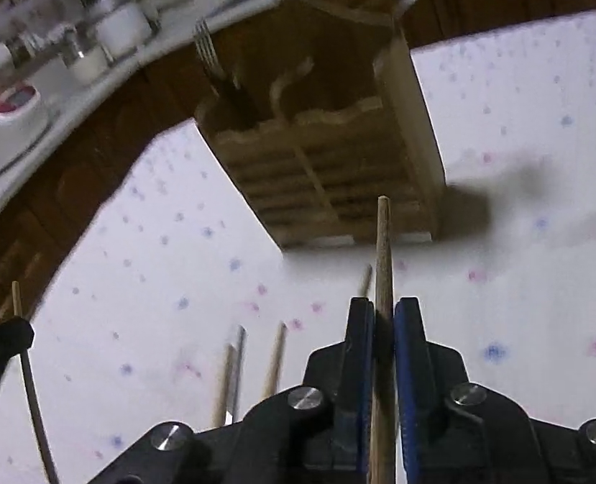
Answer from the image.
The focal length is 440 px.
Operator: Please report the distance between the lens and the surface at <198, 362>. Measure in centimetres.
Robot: 33.2 cm
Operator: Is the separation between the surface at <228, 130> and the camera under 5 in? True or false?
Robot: false
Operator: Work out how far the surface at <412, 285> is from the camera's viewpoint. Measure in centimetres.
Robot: 29.1 cm
